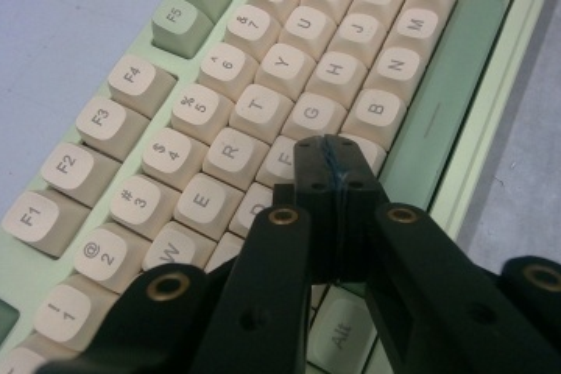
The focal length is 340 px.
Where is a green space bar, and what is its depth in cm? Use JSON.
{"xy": [413, 167], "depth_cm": 10.5}
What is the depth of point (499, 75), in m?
0.12
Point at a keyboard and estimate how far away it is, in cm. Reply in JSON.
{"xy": [246, 75], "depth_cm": 12.2}
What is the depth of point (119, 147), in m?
0.12
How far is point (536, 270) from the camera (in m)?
0.06
